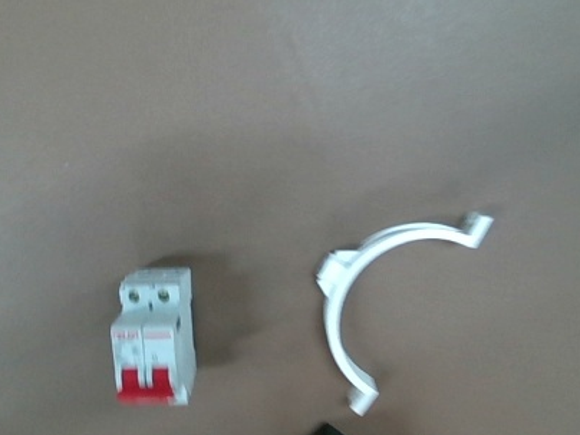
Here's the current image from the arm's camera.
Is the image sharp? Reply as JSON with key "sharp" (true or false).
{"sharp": false}
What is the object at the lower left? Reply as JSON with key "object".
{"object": "circuit breaker"}
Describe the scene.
Two separate items rest on a plain brownish surface, seen from above. One is a white circuit breaker with a red switch, and to its right is a white C-shaped plastic clip. A small dark tip pokes in at the bottom edge, and the upper part of the surface is empty.
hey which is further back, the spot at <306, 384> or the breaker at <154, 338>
the spot at <306, 384>
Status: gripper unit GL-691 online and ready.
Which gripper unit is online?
The gripper unit online is GL-691.
